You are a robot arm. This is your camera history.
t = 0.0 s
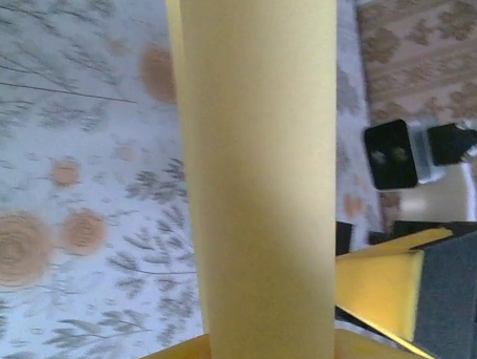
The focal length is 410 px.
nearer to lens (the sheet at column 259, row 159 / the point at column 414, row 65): sheet at column 259, row 159
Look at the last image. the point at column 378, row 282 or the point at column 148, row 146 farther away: point at column 148, row 146
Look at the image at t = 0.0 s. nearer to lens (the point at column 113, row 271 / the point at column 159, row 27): point at column 113, row 271
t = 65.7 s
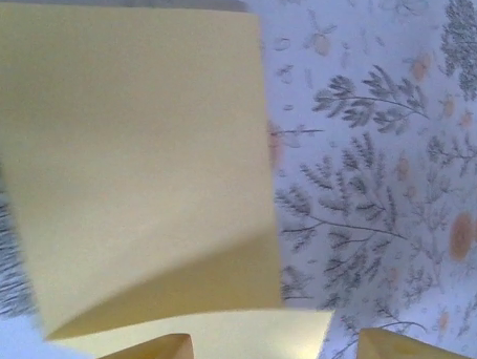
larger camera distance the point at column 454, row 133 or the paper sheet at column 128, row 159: point at column 454, row 133
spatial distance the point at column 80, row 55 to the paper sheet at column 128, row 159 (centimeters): 3.6
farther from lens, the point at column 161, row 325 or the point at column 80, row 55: point at column 161, row 325
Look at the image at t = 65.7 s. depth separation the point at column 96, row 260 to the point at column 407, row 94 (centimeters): 10.4
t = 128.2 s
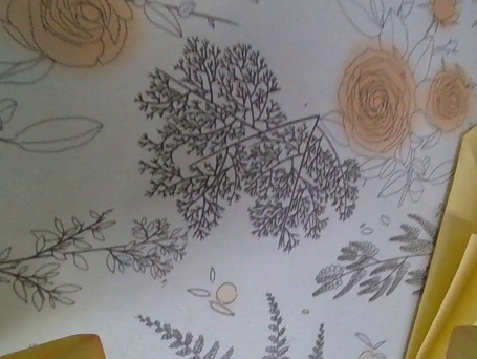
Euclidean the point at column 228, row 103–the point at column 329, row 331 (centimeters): 9.3
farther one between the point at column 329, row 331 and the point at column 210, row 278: point at column 329, row 331
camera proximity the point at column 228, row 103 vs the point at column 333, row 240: point at column 228, row 103
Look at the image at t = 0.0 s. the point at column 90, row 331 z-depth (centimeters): 25.6
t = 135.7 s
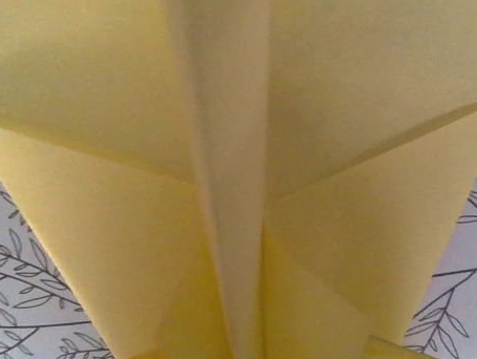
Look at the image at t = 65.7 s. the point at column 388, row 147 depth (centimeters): 23.8
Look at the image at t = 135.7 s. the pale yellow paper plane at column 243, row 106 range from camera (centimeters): 8.6
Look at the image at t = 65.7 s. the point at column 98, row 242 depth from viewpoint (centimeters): 14.1
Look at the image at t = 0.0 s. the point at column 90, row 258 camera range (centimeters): 26.3
